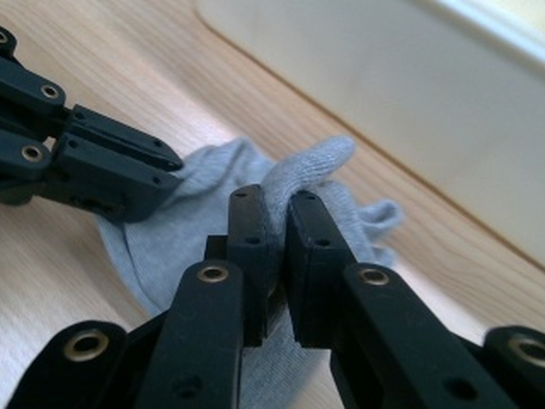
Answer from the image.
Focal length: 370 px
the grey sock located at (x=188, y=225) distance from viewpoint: 14.0cm
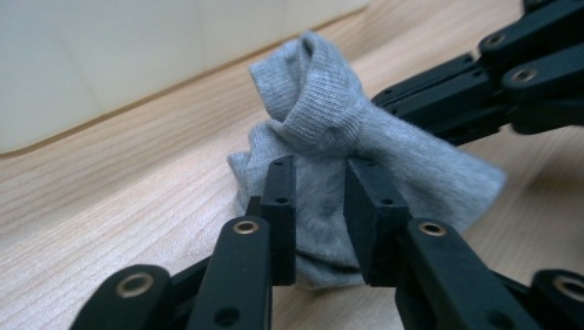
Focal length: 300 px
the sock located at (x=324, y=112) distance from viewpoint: 8.7cm
